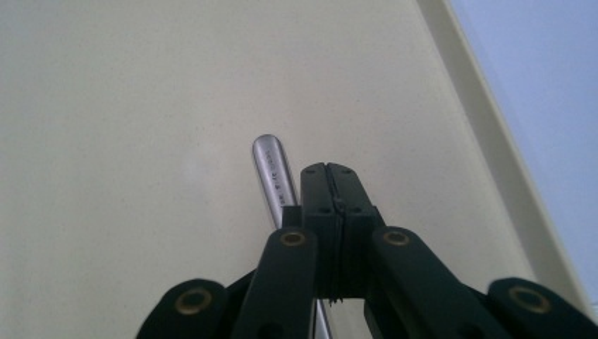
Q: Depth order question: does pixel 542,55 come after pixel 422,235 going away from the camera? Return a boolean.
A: True
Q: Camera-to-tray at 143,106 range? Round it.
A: About 6in
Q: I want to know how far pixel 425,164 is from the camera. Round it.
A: About 6in
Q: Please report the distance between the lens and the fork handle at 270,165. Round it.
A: About 6in
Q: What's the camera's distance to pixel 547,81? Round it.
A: About 6in
